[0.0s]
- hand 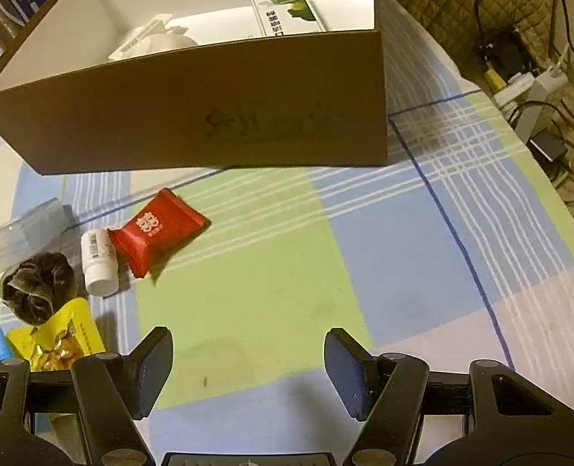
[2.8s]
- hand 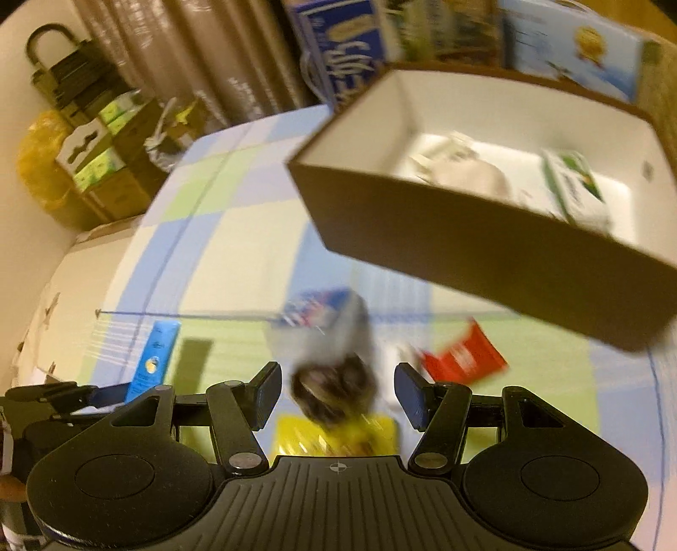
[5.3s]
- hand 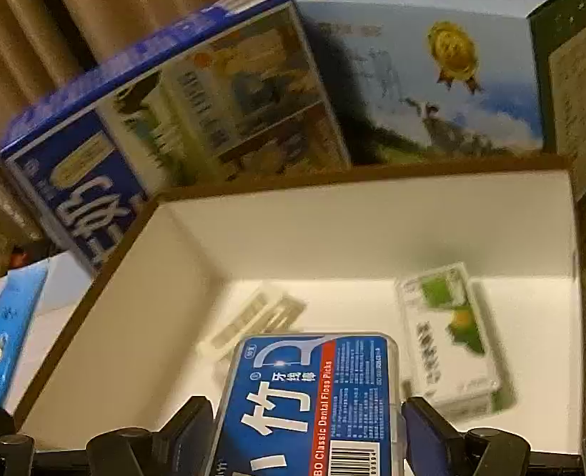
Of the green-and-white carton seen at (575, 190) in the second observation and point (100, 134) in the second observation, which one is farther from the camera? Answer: Point (100, 134) in the second observation.
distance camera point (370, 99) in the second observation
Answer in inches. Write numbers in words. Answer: Twelve inches.
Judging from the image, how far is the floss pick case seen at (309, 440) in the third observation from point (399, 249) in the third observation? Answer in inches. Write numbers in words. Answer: Twelve inches.
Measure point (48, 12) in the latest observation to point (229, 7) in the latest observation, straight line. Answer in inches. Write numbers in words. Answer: Forty-six inches.
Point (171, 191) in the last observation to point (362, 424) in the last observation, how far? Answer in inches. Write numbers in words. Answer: Fifteen inches.
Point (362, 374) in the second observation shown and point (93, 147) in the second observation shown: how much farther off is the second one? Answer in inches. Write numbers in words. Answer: Thirty inches.
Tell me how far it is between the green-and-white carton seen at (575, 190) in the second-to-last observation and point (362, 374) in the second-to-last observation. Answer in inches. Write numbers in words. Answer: Eleven inches.
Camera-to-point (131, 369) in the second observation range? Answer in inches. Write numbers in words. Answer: Thirteen inches.
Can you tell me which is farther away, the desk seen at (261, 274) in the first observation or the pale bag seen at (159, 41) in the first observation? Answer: The pale bag.
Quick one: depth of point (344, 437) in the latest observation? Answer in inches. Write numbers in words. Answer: Five inches.
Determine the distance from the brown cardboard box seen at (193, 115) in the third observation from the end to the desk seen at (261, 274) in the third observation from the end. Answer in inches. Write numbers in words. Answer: Five inches.
